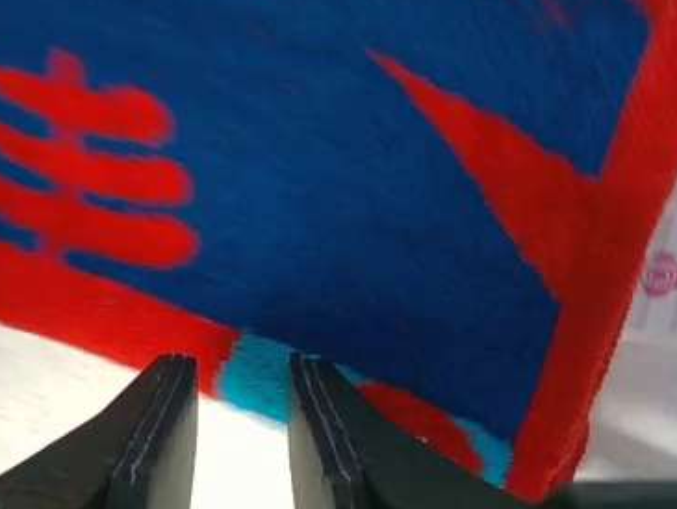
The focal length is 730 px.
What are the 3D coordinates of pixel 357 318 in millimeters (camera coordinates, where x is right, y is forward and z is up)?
(4, 154, -13)

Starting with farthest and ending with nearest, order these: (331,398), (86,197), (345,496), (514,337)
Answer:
(86,197)
(514,337)
(331,398)
(345,496)

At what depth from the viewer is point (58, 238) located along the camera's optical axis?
0.177 m

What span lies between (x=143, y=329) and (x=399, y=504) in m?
0.118

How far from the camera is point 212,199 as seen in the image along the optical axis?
15.6 centimetres

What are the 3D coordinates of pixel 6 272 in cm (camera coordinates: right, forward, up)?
(-8.9, 18.6, -0.5)

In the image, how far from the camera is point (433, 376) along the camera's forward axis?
0.152m

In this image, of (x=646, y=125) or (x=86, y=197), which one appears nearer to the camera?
(x=646, y=125)

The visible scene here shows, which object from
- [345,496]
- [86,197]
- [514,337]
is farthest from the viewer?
[86,197]

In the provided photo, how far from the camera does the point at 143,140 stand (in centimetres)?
15.5

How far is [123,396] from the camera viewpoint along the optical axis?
110mm

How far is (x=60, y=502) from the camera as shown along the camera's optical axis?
0.231 ft

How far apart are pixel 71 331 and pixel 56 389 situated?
0.198 ft

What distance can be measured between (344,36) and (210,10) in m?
0.027

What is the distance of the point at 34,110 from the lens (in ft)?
0.534

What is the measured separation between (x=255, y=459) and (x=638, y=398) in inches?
4.12

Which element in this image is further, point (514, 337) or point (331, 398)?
point (514, 337)

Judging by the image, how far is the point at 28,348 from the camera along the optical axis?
0.232 meters

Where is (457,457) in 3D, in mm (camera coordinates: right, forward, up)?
(24, 154, -42)

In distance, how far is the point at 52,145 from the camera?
16.6 cm

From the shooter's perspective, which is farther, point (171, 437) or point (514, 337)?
point (514, 337)

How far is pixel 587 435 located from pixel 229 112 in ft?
0.330
